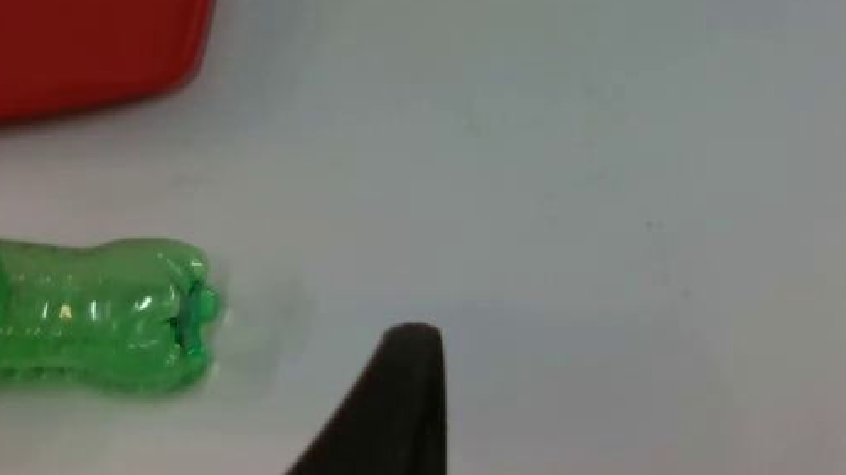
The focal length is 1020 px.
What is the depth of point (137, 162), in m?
0.498
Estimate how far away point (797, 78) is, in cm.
51.0
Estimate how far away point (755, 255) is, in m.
0.446
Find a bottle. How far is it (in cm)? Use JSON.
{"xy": [110, 315], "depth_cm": 39.7}
